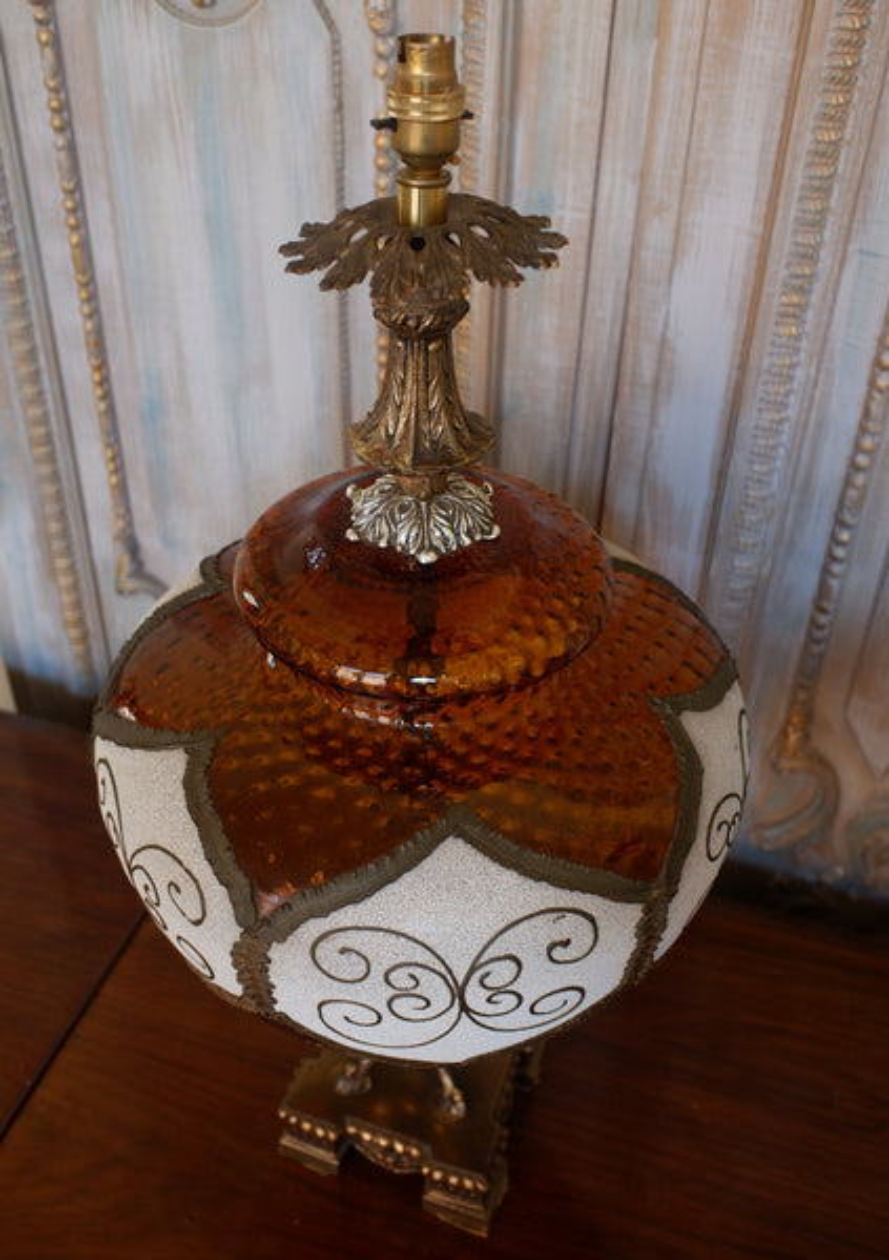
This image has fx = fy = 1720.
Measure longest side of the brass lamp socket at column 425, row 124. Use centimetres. I'd guess 8.3 cm.
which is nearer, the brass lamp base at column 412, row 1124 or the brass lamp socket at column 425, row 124 Looks like the brass lamp socket.
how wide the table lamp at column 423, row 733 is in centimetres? Best guess: 30.8 cm.
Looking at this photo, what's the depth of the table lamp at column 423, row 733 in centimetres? Roughly 81.5 cm.
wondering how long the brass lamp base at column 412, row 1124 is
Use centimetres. Maybe 13.7 cm.
